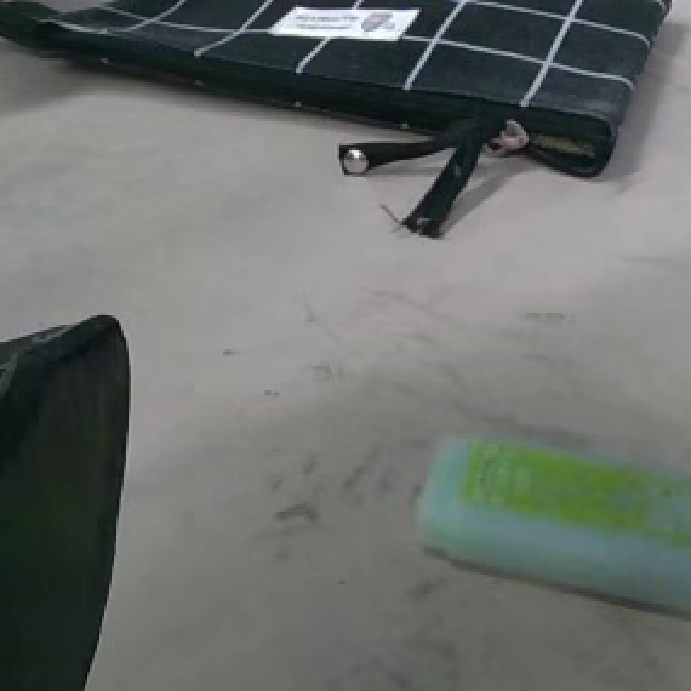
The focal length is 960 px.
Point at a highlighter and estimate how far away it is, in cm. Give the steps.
Location: (643, 537)
Edge pixels: (635, 603), (666, 469)
Apparent size = √((666 - 635)² + (603 - 469)²) = 138 px
Actual size ≈ 2.6 cm
Distance = focal length · actual size / apparent size = 960 · 2.6 / 138 = 18.1 cm
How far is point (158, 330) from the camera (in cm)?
24.1
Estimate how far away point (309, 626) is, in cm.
17.1
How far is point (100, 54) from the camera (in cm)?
35.1
